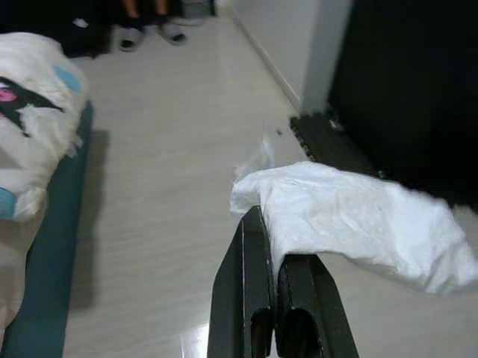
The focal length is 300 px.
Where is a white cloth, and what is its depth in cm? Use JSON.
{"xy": [400, 233], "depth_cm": 9.8}
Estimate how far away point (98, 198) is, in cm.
98.8
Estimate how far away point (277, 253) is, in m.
0.08
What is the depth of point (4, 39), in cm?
84.5
